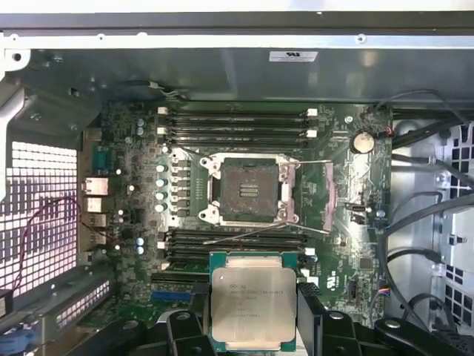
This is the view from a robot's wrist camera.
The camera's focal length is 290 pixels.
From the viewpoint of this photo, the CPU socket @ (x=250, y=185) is 30.4 cm away.
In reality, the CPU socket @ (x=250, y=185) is 8.7 cm wide.
